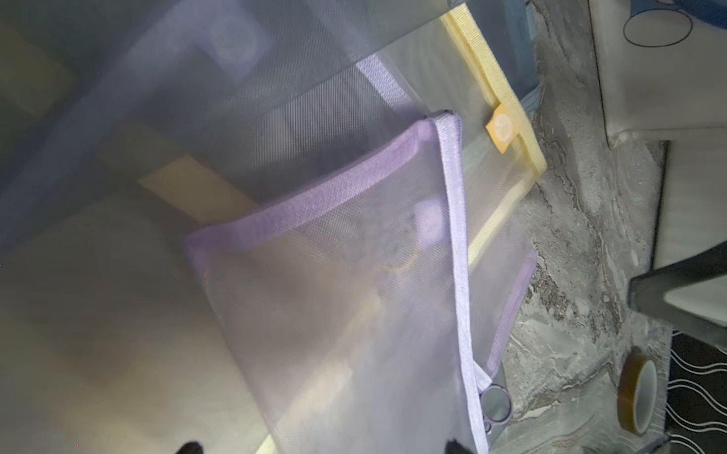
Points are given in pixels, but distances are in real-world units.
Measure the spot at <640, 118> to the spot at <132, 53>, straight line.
39.5 cm
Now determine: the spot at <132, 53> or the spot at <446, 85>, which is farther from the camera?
the spot at <446, 85>
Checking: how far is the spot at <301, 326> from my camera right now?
15.6 cm
